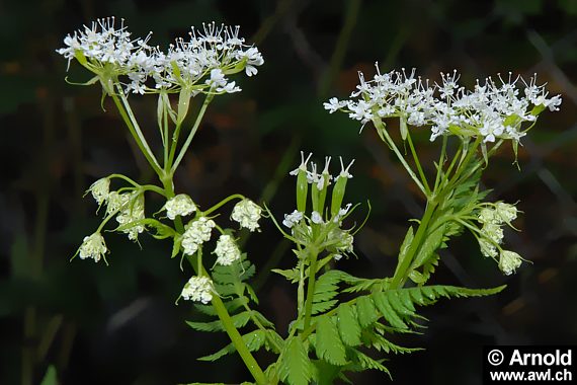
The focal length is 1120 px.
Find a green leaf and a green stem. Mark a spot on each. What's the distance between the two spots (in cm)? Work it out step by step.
Green leaf: pixel (248, 340), depth ≈ 29.2 cm
Green stem: pixel (413, 248), depth ≈ 26.9 cm
Difference in the image plane ≈ 4.8 cm
Depth difference = 29.2 − 26.9 = 2.3 cm
Straight-line distance = √(difference in the image plane² + depth difference²) = √(4.8² + 2.3²) = 5.3 cm
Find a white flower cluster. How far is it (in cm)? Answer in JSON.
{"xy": [449, 103], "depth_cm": 27.8}
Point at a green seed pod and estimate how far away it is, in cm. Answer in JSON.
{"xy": [302, 182], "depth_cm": 25.8}
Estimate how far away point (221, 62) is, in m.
0.267
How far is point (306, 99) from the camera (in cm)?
39.2
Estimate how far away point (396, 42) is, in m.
0.391
